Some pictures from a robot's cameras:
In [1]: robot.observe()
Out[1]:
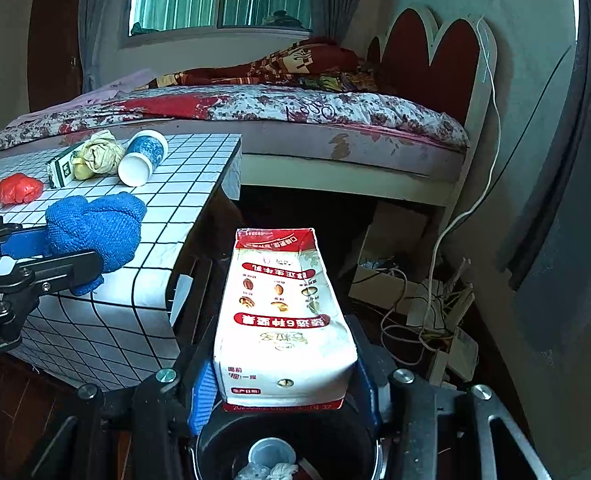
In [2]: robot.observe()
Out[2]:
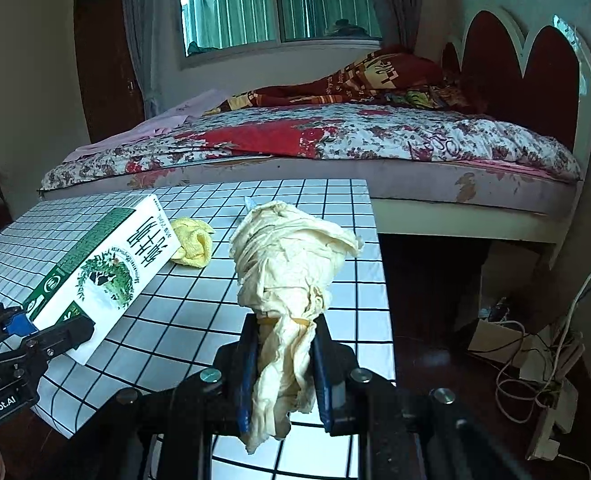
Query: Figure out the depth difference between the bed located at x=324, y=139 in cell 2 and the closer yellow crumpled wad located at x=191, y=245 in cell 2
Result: 28.5 cm
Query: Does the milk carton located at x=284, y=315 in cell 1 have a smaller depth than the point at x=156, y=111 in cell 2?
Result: yes
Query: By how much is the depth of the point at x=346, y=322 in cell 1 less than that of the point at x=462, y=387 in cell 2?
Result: 43.0 cm
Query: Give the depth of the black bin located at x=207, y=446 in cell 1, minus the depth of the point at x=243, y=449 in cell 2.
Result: 15.0 cm
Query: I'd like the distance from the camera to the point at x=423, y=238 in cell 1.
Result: 90.9 cm
